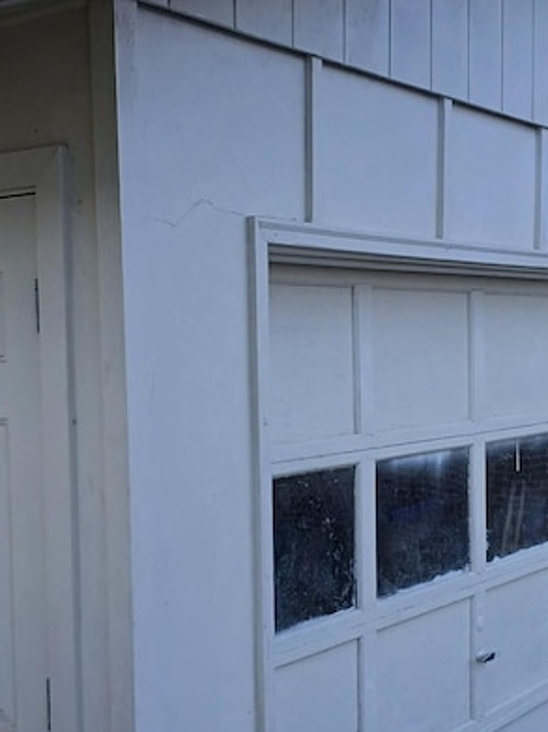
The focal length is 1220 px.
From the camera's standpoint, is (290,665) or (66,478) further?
(290,665)

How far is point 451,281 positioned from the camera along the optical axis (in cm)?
423

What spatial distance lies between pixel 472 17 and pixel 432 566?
182 centimetres

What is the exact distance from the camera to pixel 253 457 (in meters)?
3.03

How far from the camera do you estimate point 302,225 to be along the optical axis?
10.6 ft

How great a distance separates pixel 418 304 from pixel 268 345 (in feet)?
3.47

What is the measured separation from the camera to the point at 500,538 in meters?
4.59

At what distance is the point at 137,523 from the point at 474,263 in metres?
1.86

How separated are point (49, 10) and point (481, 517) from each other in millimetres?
2488

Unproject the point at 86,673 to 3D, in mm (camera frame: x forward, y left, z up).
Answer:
(2722, 424, -697)

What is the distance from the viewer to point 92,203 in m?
2.68

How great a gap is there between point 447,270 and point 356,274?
486 mm

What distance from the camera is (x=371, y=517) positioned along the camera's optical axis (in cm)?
380

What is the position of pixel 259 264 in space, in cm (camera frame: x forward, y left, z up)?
(304, 4, 25)

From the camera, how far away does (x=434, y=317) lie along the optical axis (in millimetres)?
4163

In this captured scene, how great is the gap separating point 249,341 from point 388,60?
108 cm

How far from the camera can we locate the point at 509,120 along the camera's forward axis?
14.1 feet

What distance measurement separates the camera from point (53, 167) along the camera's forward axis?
8.94 feet

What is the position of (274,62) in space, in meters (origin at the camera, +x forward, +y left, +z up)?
(3.16, 0.00, 0.77)
